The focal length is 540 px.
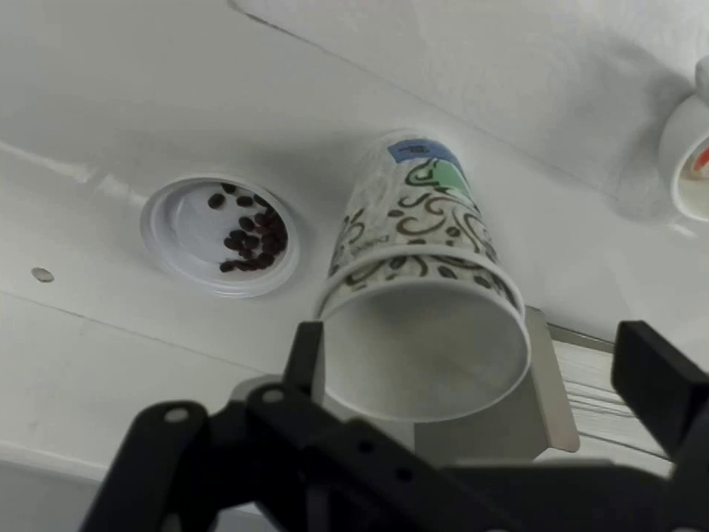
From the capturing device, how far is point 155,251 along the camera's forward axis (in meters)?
0.349

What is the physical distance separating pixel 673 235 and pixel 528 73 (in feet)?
0.484

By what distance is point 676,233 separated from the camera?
32.4cm

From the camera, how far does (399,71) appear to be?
0.266 m

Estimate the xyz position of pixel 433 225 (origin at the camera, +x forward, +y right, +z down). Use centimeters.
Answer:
(20.2, 2.9, -1.5)

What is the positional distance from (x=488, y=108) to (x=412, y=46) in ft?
0.167

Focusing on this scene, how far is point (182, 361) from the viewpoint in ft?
1.391

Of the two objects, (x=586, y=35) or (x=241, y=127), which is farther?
(x=241, y=127)

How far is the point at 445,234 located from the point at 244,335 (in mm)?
257

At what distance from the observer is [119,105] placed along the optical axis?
0.289 meters

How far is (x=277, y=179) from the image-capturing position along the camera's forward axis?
31.6cm

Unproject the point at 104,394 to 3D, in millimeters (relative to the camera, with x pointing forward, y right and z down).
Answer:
(375, -170, 88)

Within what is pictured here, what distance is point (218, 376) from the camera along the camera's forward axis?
0.431m

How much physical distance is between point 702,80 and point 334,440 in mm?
238

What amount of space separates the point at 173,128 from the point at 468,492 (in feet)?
0.883

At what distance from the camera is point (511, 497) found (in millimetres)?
85

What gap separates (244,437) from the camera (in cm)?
11.2

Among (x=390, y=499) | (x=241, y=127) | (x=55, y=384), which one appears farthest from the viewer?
(x=55, y=384)

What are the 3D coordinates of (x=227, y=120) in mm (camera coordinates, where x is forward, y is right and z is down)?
(291, -68, -77)

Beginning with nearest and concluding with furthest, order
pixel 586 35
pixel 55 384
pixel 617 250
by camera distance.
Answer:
pixel 586 35, pixel 617 250, pixel 55 384

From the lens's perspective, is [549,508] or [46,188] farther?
[46,188]

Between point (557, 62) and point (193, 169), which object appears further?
point (193, 169)

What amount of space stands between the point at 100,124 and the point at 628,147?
0.933 feet
